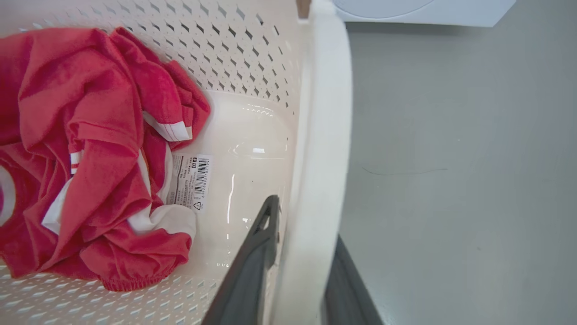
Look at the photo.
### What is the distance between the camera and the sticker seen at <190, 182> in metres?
0.206m

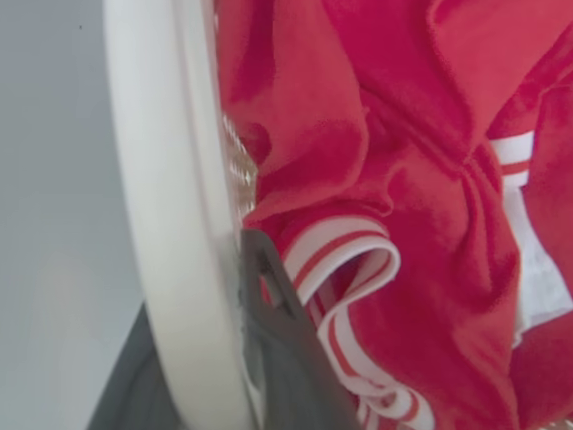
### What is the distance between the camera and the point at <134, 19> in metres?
0.060m

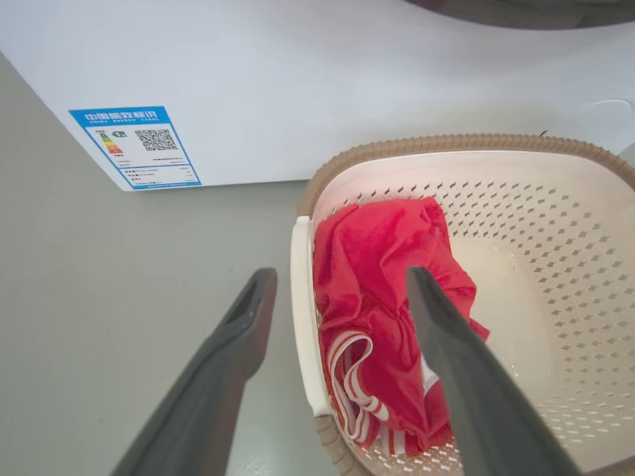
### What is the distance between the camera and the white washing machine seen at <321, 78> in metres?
0.233m

